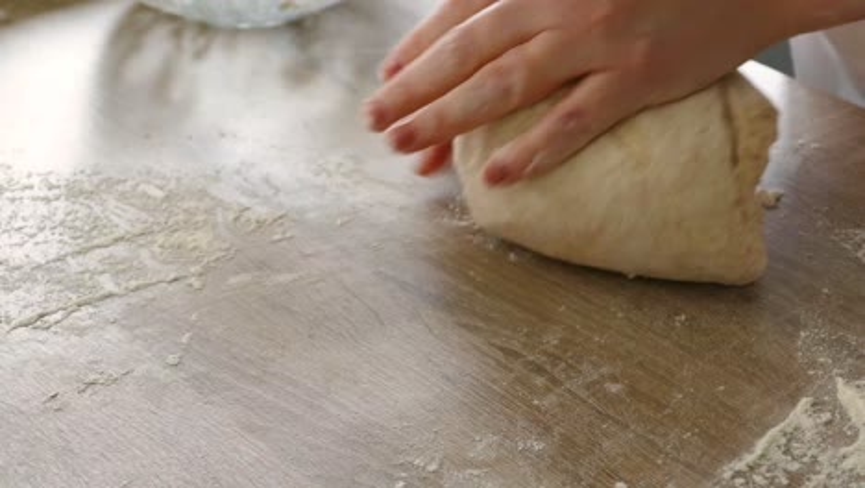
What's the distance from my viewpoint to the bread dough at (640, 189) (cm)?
84.2
